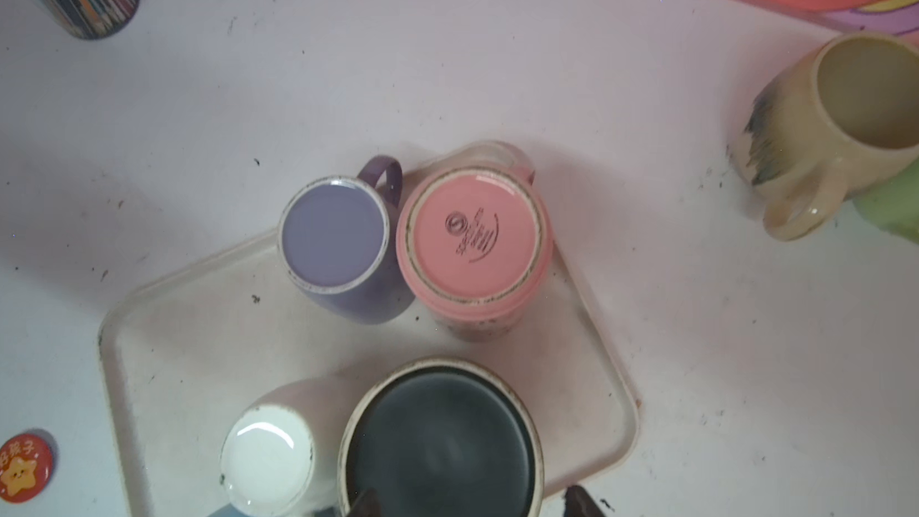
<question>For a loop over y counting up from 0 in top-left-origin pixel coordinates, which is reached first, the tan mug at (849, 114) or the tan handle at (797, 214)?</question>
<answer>The tan mug.</answer>
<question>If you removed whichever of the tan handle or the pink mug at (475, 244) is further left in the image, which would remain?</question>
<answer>The tan handle.</answer>
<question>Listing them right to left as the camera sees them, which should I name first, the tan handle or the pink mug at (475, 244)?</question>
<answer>The tan handle.</answer>
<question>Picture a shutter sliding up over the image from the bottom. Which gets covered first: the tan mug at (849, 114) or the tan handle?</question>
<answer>The tan handle.</answer>
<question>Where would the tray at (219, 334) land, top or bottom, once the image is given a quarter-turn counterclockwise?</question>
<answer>Bottom.</answer>
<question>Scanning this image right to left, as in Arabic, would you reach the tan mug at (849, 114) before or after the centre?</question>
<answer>Before.</answer>
